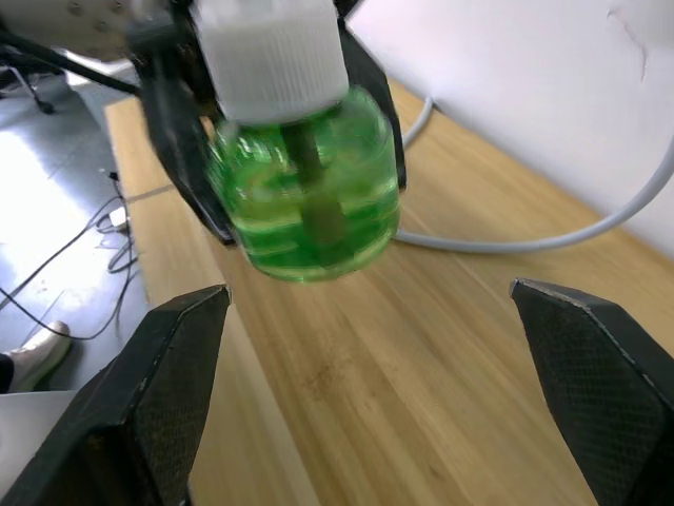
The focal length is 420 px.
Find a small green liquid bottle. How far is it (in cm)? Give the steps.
Pixel: (308, 187)
Opposite edges: (230, 213), (395, 169)
Apparent size = √((395 − 230)² + (213 − 169)²) = 171 px
Physical size ≈ 4.0 cm
Depth = focal length × physical size / apparent size = 420 × 4.0 / 171 = 9.8 cm
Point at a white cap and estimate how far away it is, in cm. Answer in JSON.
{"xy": [272, 52], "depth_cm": 7.4}
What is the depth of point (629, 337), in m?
0.068
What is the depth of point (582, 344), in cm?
7.5
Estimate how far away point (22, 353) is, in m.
0.975
